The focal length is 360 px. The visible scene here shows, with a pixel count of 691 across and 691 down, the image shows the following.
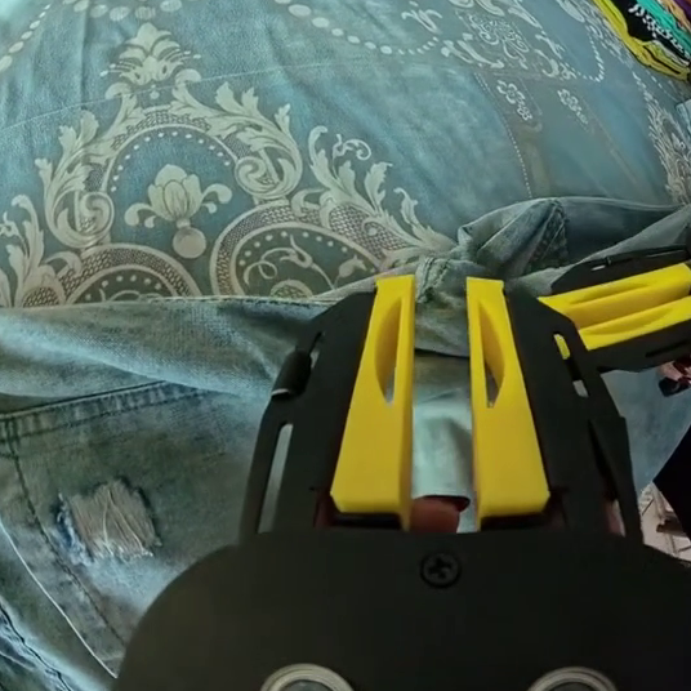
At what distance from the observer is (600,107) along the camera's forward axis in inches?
15.51

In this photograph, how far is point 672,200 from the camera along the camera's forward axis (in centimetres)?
41.1

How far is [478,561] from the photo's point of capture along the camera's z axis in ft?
0.16

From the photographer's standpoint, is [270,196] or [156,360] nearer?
[156,360]

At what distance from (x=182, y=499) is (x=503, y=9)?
2.338 ft

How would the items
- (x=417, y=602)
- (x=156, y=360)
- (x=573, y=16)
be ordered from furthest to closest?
(x=573, y=16) → (x=156, y=360) → (x=417, y=602)

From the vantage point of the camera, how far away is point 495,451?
0.227 feet

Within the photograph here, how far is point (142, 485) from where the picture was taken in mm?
197

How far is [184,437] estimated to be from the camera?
8.23 inches

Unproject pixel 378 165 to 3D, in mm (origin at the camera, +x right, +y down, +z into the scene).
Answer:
(23, -151, 283)

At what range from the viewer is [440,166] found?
298 mm

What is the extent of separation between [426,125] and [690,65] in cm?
117.8

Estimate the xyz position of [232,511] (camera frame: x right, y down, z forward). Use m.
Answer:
(-0.072, 0.100, 0.212)

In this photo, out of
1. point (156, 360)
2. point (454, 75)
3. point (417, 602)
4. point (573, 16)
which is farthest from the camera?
point (573, 16)

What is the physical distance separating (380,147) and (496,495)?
30.0 centimetres

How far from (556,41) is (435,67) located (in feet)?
1.08

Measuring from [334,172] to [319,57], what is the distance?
0.14 metres

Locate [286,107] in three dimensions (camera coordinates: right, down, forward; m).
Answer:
(-0.060, -0.196, 0.269)

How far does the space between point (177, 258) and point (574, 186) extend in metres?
0.42

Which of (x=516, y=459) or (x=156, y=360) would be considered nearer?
(x=516, y=459)

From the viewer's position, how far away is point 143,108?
23.9 centimetres

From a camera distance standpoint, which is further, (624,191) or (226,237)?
(624,191)

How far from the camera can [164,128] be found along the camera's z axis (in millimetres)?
242
